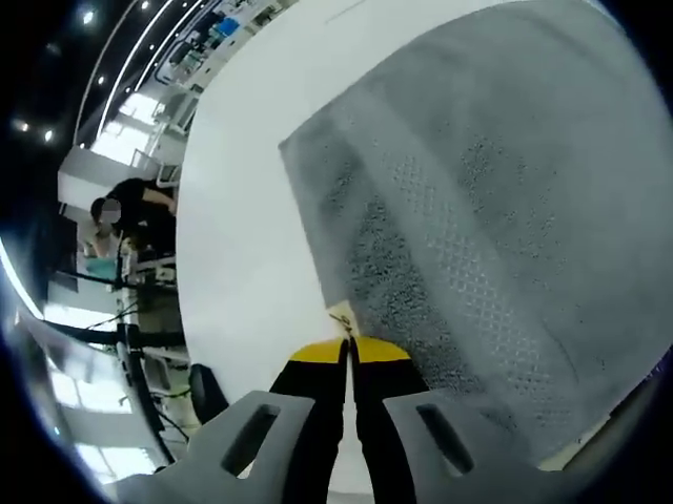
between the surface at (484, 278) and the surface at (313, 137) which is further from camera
the surface at (313, 137)

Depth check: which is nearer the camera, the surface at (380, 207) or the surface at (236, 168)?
the surface at (380, 207)

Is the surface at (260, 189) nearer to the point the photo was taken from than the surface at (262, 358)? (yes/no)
no

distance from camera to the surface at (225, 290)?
about 22.0 centimetres

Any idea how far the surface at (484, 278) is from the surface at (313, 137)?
about 17.5 centimetres

